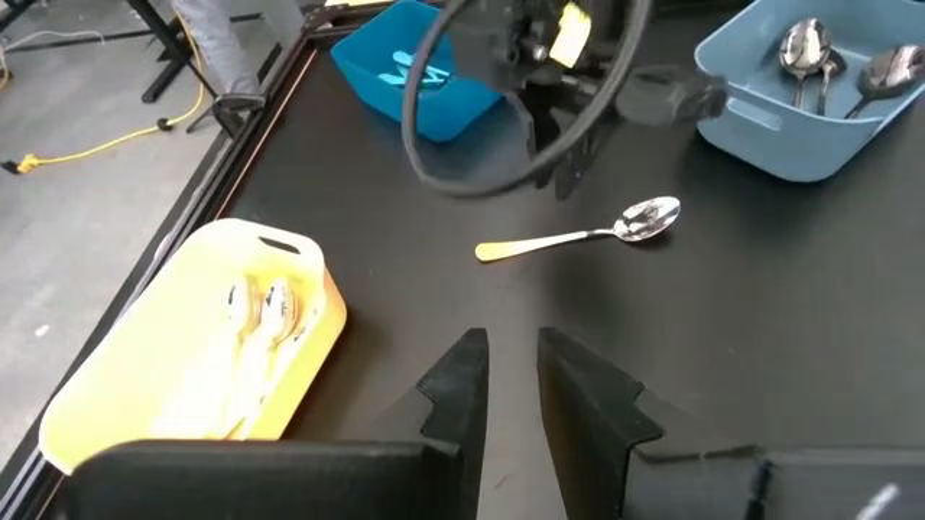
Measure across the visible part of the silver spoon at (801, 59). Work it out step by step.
Actual size ~ 3.7 cm
Opposite edges: (781, 48), (818, 70)
Size in the image = sqrt((818 - 781)**2 + (70 - 48)**2) = 43 px
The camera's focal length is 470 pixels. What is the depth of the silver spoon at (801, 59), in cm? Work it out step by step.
Distance = focal length * actual size / size in the image = 470 * 3.7 / 43 = 40.4 cm
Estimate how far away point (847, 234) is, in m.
0.34
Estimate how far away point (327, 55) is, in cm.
65.9
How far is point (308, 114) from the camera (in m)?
0.59
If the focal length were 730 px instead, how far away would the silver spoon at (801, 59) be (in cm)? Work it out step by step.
Distance = focal length * actual size / size in the image = 730 * 3.7 / 43 = 62.8 cm
